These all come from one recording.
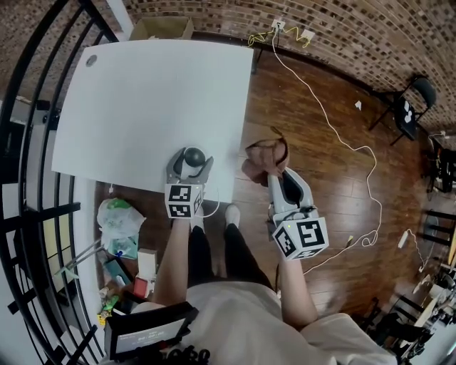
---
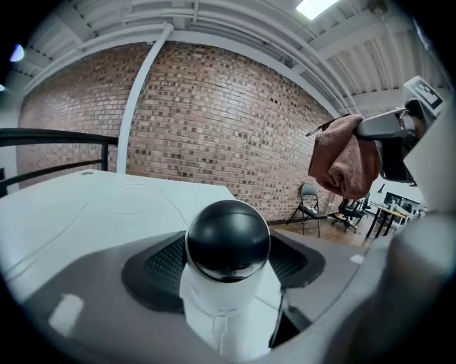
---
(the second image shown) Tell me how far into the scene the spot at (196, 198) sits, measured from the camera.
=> about 37.7cm
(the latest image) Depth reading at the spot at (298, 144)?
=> about 143.9cm
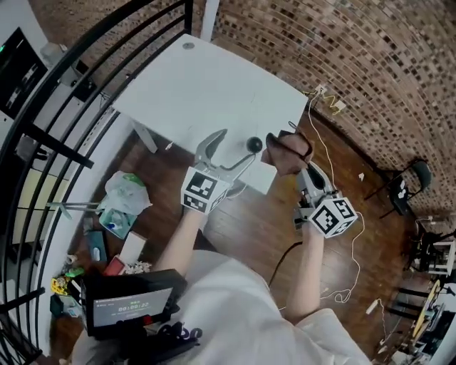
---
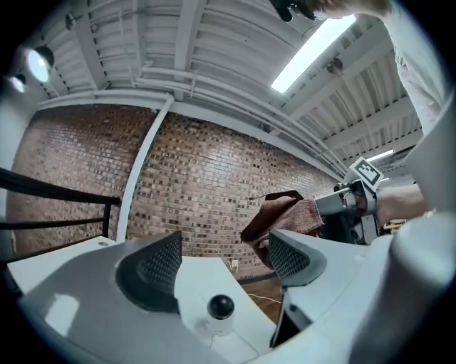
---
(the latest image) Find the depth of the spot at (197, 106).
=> about 157.0cm
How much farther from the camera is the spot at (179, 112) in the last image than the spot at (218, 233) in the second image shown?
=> 135.3cm
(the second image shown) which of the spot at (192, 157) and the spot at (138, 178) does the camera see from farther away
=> the spot at (192, 157)
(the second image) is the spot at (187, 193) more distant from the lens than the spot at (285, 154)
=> no
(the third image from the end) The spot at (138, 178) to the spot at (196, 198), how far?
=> about 31.3cm
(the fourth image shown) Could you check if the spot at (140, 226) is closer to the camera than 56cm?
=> no
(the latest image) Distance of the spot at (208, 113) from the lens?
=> about 161.4cm
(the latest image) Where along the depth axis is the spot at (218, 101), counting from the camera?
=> about 139.8cm
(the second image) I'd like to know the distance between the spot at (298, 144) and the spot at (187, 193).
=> about 171.7cm
